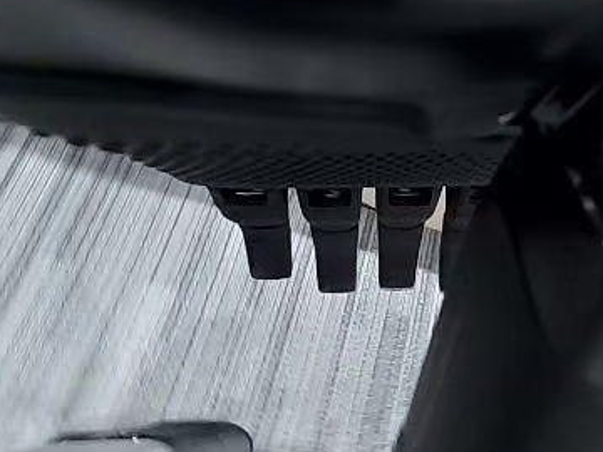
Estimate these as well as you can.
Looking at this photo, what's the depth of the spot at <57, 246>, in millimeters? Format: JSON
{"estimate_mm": 631}
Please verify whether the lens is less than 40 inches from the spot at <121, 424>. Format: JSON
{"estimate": true}
